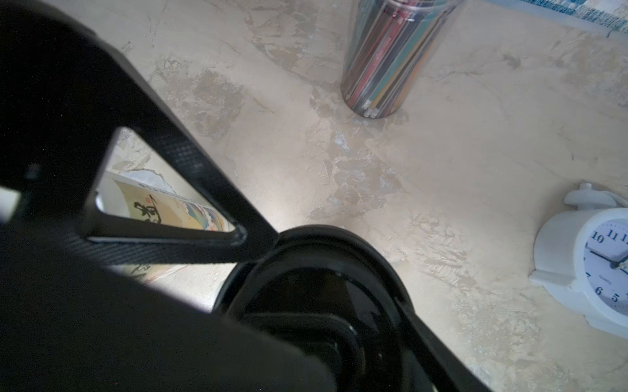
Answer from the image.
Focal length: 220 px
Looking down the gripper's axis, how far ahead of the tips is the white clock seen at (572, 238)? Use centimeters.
11.7 cm
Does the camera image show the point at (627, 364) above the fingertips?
no
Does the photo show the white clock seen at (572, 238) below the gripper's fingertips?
no
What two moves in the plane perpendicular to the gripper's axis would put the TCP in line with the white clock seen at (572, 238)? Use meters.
right 0.259 m and down 0.047 m
